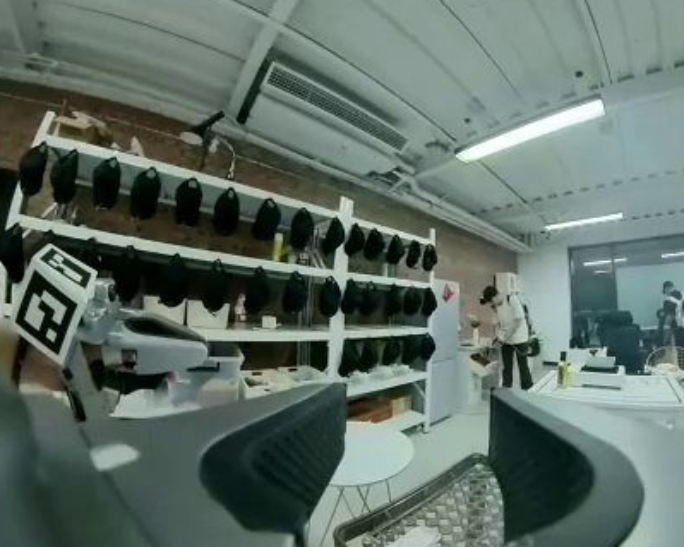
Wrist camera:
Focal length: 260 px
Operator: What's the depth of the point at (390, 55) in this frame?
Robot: ~56.6 inches
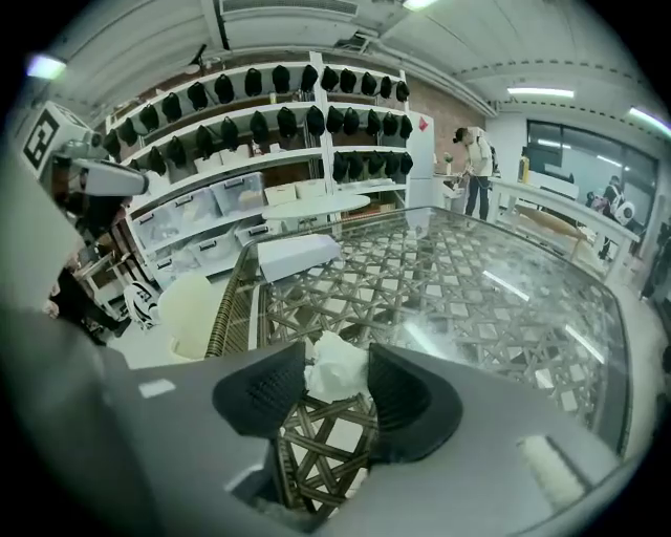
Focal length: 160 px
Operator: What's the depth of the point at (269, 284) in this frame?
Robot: ~9.1 inches
